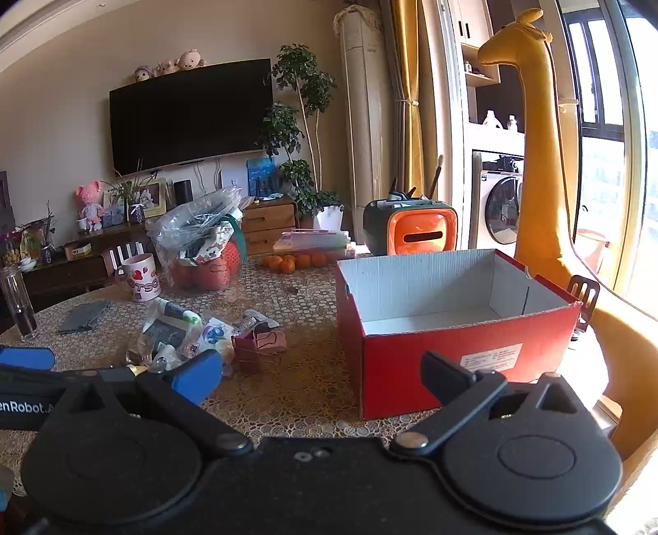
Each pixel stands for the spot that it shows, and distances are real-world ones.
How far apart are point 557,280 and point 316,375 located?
0.667 meters

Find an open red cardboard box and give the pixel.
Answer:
[454, 355]

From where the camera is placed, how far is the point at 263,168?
205.2 centimetres

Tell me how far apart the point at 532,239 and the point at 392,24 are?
5.190 ft

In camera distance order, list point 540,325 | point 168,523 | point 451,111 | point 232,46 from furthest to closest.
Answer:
point 232,46, point 451,111, point 540,325, point 168,523

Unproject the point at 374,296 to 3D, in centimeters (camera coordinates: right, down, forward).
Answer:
(8.0, 2.5, 47.1)

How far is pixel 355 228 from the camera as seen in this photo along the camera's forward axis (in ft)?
6.814

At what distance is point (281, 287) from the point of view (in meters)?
0.643

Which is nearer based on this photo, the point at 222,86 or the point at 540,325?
the point at 540,325

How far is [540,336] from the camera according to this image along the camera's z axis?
0.274 meters

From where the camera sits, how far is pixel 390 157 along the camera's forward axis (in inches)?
69.82

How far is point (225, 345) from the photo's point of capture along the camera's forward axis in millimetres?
387

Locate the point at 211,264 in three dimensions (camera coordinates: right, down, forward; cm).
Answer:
(-24.1, -3.5, 62.9)

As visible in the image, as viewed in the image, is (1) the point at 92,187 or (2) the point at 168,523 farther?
(1) the point at 92,187

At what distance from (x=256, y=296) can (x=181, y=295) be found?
18.8 centimetres

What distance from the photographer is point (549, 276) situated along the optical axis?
2.103 feet

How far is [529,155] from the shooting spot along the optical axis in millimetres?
639

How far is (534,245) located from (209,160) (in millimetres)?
2038
